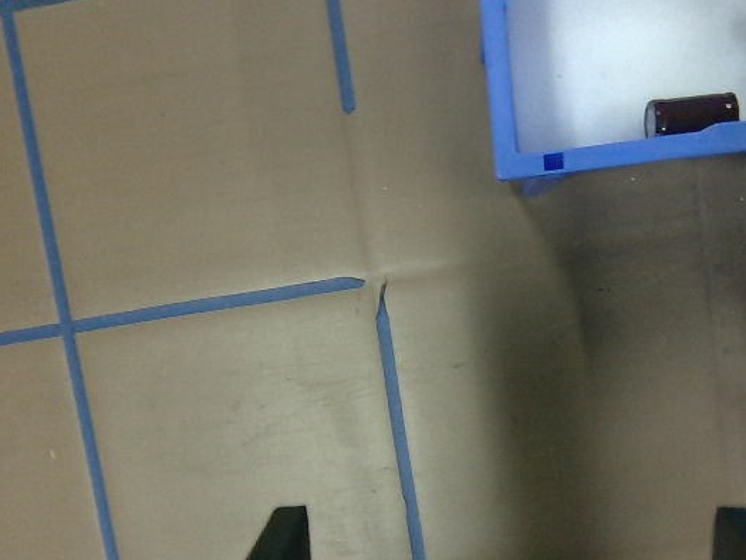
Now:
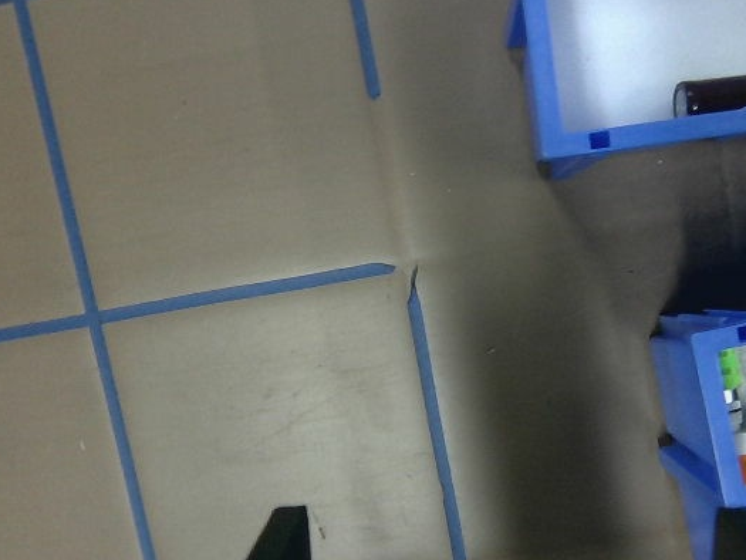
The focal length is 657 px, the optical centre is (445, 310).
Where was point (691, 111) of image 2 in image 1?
[659, 131]
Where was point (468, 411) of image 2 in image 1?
[435, 428]
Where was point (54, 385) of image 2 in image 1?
[27, 392]
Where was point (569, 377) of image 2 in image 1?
[537, 396]
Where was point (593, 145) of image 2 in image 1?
[547, 167]
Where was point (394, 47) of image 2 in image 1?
[367, 62]
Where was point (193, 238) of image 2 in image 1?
[166, 248]
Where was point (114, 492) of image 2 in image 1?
[82, 500]
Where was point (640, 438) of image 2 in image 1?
[609, 460]
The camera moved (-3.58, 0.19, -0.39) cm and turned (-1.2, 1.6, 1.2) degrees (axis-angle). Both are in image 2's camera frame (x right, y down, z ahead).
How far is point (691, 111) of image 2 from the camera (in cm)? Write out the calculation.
Match in image 1: (659, 131)
Lens distortion: small
Without the rotation = (659, 131) rotated by (1.2, -1.6, -1.2) degrees = (636, 113)
Disparity in x = 636 - 691 = -55 px
Pixels from centre = 636 - 445 = 191 px
Depth = (focal length * move right - pixels from centre * move ahead) / disparity = (657 * (-3.58) - 191 * (-0.39)) / (-55) = (-2352.06 - (-74.49)) / (-55) = -2277.57 / (-55) = 41.4 cm
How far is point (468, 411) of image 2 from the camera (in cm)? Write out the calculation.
Match in image 1: (435, 428)
Lens distortion: small
Without the rotation = (435, 428) rotated by (1.2, -1.6, -1.2) degrees = (419, 414)
Disparity in x = 419 - 468 = -49 px
Pixels from centre = 419 - 445 = -26 px
Depth = (focal length * move right - pixels from centre * move ahead) / disparity = (657 * (-3.58) - (-26) * (-0.39)) / (-49) = (-2352.06 - 10.14) / (-49) = -2362.2 / (-49) = 48.2 cm
